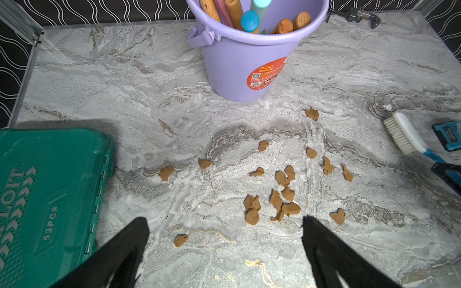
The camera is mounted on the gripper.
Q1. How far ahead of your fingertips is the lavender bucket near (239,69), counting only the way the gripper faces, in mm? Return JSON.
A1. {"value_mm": 209}

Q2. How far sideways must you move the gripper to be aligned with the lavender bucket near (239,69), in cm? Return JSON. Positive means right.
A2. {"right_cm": 2}

